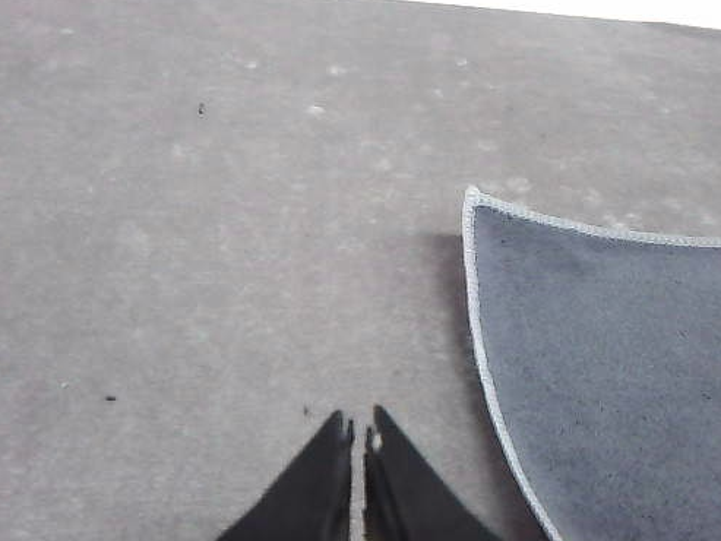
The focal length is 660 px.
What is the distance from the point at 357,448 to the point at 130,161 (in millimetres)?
320

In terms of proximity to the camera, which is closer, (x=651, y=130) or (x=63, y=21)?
(x=651, y=130)

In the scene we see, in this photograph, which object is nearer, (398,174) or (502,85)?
(398,174)

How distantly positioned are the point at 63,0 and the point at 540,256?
1.568 ft

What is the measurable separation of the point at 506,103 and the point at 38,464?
0.415 metres

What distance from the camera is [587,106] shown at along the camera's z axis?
0.529m

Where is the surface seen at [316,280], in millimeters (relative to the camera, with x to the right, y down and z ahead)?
(-21, 5, 320)

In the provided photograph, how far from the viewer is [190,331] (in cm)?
28.3

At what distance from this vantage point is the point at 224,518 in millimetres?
218

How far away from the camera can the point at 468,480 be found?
238mm

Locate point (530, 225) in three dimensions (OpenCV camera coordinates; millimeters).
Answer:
(97, -26, 382)

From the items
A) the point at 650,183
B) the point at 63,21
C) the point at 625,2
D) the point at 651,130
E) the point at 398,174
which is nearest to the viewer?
the point at 398,174

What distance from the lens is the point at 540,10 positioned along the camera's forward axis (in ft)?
2.369

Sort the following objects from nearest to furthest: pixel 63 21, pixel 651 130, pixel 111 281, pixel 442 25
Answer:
pixel 111 281 → pixel 651 130 → pixel 63 21 → pixel 442 25

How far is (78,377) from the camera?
0.840 ft

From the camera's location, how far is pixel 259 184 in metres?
0.381

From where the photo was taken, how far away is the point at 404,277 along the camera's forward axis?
13.00 inches

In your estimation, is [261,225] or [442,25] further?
[442,25]

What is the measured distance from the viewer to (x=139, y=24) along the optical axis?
55.6 cm

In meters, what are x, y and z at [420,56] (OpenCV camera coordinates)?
(0.052, -0.185, 0.575)

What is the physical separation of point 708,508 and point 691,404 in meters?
0.055

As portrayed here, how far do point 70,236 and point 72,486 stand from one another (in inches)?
5.66

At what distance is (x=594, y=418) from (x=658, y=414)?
2.9 centimetres
